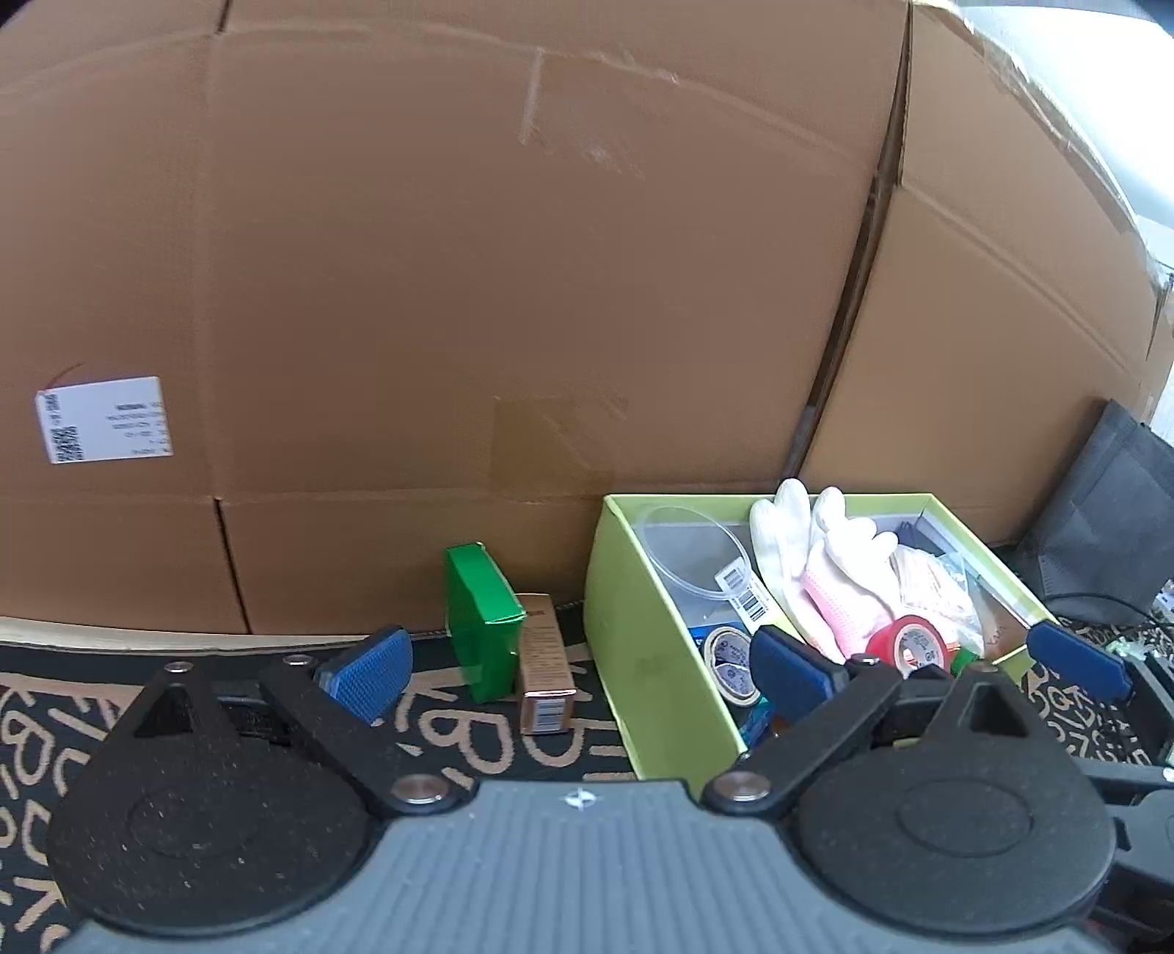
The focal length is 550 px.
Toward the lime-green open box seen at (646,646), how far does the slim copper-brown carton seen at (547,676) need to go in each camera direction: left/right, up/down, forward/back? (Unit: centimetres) right by 4.8 centimeters; up by 1.4 centimeters; forward by 0.2 centimeters
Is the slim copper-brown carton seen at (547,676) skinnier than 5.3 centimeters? yes
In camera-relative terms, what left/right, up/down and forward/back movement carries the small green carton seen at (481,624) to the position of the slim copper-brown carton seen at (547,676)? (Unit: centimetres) right by 3.1 centimeters; down by 2.7 centimeters; forward by 0.7 centimeters
